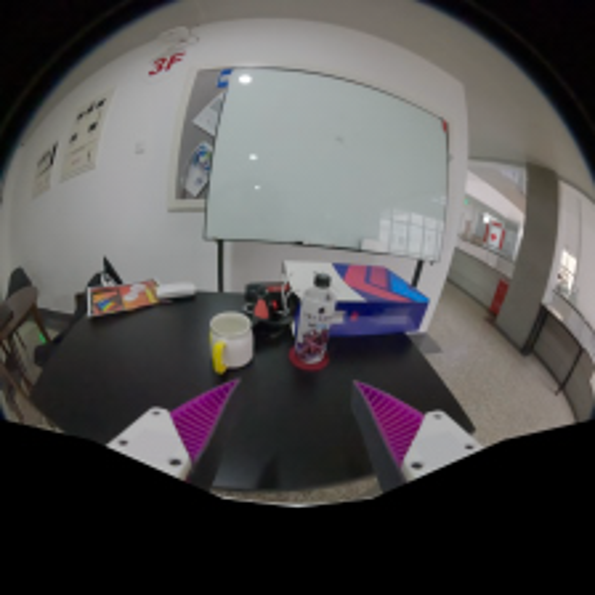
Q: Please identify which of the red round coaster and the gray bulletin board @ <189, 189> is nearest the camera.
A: the red round coaster
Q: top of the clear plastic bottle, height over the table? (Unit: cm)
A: 18.4 cm
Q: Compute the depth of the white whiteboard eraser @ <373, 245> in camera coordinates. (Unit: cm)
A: 100.8 cm
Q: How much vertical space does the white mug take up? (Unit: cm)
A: 8.6 cm
